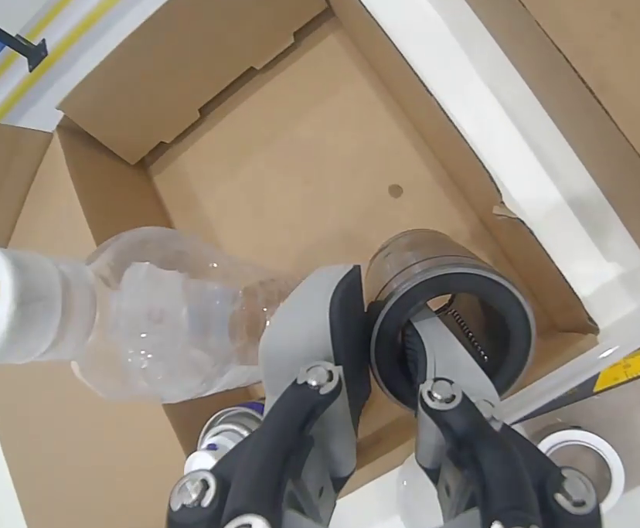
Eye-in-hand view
Query: How far into the scene is the white cap located at [12, 306], counting from the camera in centimetres? Roughly is fine. Leave out the unit.
Result: 10
Query: checking depth order, the spot at [15, 191] or the spot at [579, 106] nearer the camera?
Result: spot at [579, 106]
Query: Can you measure the spot at [15, 191] to the white cap located at [12, 306] in centimetres? Roughly is fine. Leave out the unit.
Result: 30
Query: Need the closer of the spot at [47, 5] and the spot at [97, 451] to the camera.
Result: spot at [97, 451]
